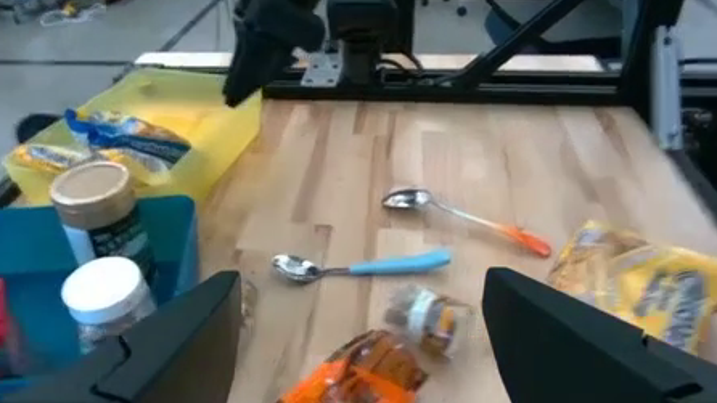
Prompt: Is it more than 0.5 metres from the camera to the spot at (629, 172)?
Response: yes

Prompt: What depth would a depth sensor at the camera report for the spot at (426, 248) in m?
Response: approximately 0.489 metres

Prompt: The spot at (214, 5) vs the spot at (550, 294), which is nearer the lens?
Response: the spot at (550, 294)

Prompt: What is the distance between the camera and the spot at (373, 256) in m?
Response: approximately 0.481 metres

Prompt: Let me know the depth of the spot at (79, 389). (in m)
Response: approximately 0.058 metres

Prompt: What's the depth of the spot at (589, 337) in this frame in m?
Response: approximately 0.075 metres

Prompt: So how far is the spot at (79, 389) from the spot at (426, 248) in m?
Response: approximately 0.442 metres

